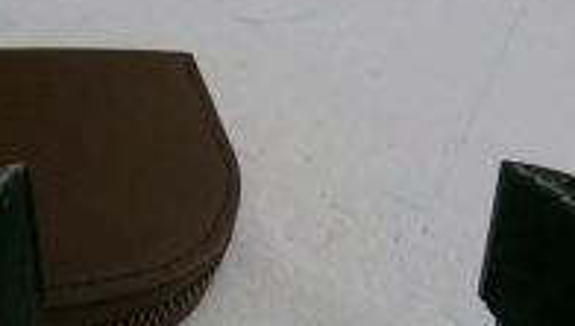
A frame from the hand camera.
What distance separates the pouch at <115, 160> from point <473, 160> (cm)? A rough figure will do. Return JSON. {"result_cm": 13}
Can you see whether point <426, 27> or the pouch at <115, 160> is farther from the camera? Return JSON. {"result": "point <426, 27>"}
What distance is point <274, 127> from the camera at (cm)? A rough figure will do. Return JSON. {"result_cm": 21}
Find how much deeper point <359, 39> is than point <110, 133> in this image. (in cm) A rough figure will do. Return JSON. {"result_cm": 11}
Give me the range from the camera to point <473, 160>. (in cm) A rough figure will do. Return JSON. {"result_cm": 22}
